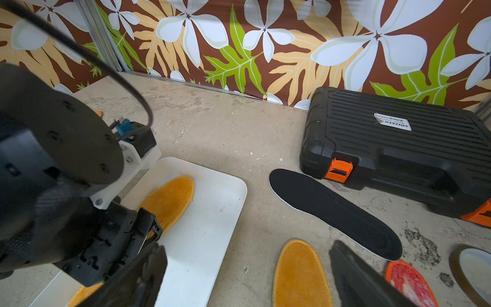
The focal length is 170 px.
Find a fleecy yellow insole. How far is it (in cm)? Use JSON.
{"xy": [300, 287], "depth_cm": 24.2}
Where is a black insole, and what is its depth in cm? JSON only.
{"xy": [304, 193], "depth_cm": 33.9}
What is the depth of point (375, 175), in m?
0.306
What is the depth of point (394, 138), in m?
0.342
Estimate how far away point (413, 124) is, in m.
0.370
